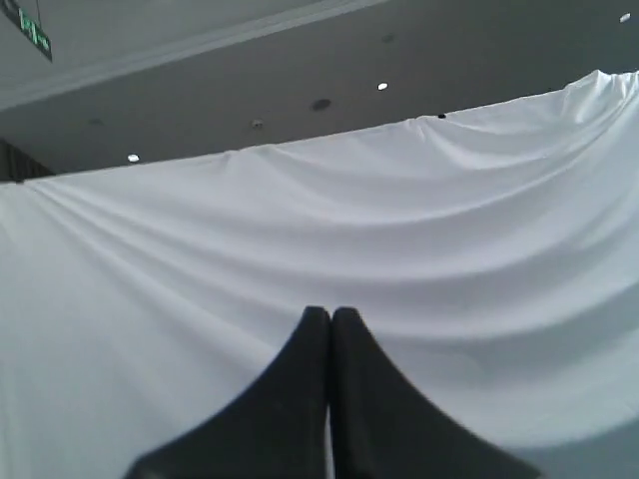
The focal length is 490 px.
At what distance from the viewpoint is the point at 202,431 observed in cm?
6.7

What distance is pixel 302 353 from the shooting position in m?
0.093

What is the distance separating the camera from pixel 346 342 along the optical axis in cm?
9.9

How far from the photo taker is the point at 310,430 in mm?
67

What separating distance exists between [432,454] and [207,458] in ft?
0.088

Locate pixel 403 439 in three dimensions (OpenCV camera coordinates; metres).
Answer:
(0.011, 0.028, 0.064)

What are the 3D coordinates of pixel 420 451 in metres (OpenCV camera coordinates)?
(0.012, 0.028, 0.060)

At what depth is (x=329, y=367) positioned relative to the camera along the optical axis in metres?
0.100

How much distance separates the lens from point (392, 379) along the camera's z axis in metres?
0.085

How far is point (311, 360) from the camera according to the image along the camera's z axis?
9.1cm

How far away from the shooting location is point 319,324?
0.364 ft

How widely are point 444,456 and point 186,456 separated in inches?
1.20

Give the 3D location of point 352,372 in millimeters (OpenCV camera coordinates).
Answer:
(6, 27, 88)

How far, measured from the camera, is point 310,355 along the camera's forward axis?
0.092 meters
